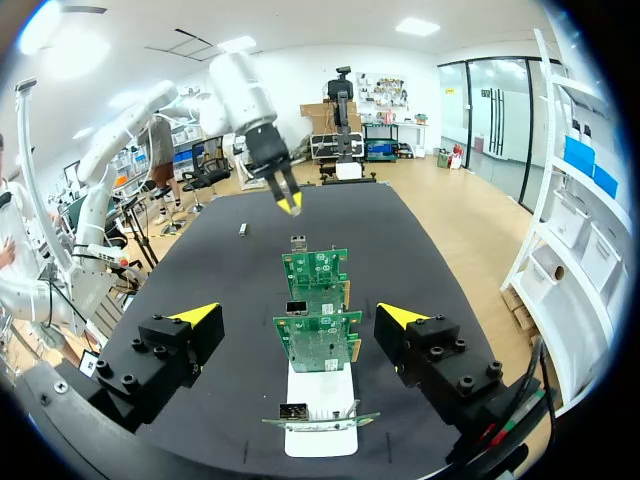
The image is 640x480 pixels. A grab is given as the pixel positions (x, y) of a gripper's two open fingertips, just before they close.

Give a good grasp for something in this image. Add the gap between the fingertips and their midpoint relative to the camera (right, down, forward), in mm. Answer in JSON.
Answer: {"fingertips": [[266, 328], [374, 325]], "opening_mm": 89, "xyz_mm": [10, 78, 158]}

